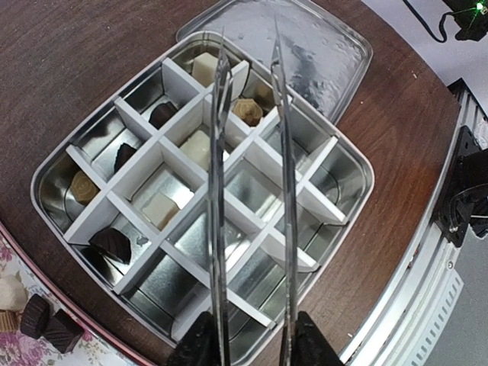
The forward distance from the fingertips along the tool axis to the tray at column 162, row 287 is 6.7 cm.
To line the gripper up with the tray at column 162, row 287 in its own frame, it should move 6.9 cm to the left and 5.4 cm down.
